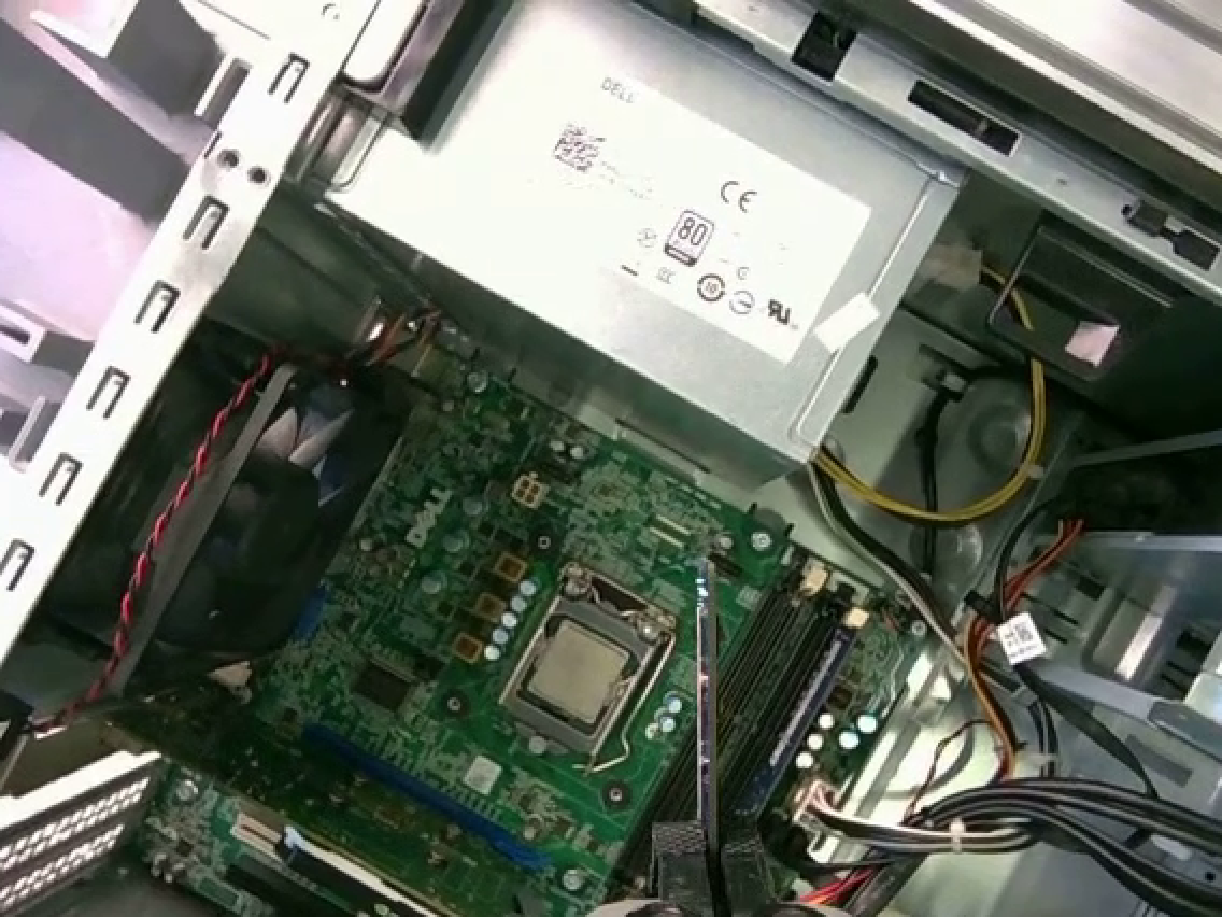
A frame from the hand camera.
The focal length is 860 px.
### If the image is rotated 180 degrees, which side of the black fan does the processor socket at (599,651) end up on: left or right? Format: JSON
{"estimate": "left"}

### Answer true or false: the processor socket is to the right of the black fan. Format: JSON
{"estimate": "true"}

